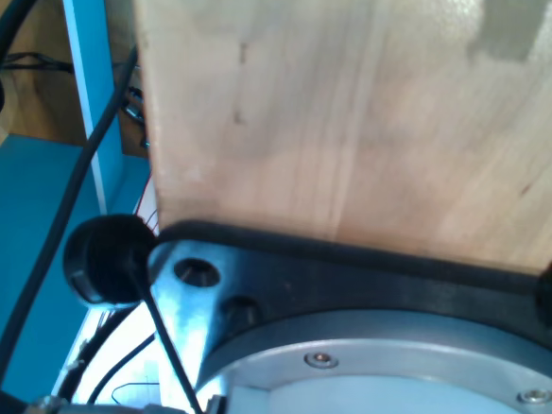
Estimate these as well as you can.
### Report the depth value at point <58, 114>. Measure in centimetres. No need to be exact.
approx. 121 centimetres

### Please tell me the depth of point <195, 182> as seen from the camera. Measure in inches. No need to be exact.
approx. 5 inches

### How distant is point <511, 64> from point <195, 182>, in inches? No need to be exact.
approx. 3 inches

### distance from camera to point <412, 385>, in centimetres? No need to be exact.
approx. 14 centimetres

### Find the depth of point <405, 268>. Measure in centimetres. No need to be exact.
approx. 14 centimetres

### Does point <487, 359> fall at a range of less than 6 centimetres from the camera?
no

